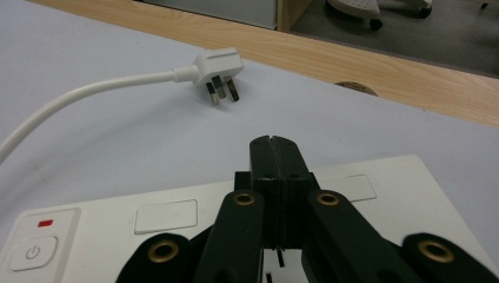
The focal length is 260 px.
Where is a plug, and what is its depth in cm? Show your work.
Position in the image: (217, 65)
Endpoints: (175, 80), (235, 74)
Apparent size = sqrt((235 - 175)^2 + (80 - 74)^2) = 60 px
Physical size: about 4.7 cm
Depth = focal length * physical size / apparent size = 260 * 4.7 / 60 = 20.4 cm
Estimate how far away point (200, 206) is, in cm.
12.5
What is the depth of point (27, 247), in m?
0.116
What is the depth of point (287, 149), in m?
0.097
